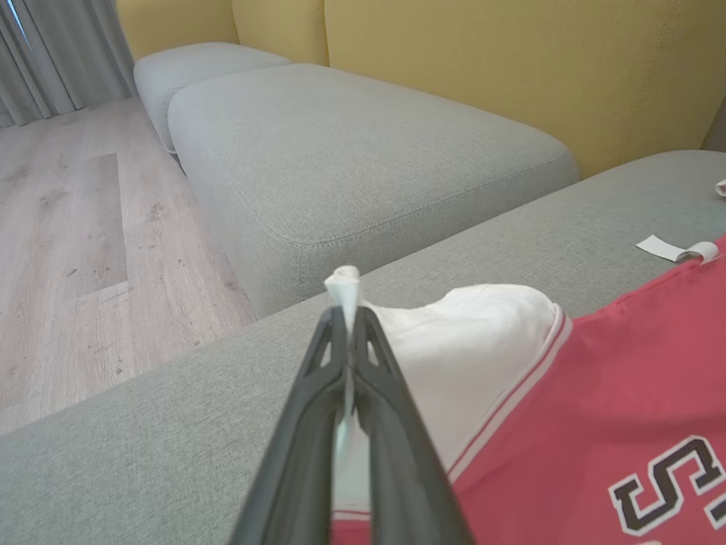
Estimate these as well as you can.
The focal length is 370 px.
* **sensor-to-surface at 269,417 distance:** 222 mm.
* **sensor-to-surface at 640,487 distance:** 171 mm.
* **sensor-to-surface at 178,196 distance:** 1343 mm.
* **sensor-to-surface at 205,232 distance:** 1131 mm.
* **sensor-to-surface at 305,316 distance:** 306 mm.
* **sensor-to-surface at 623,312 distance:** 254 mm.
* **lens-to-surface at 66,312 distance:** 867 mm.
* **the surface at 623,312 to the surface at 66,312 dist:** 1105 mm.
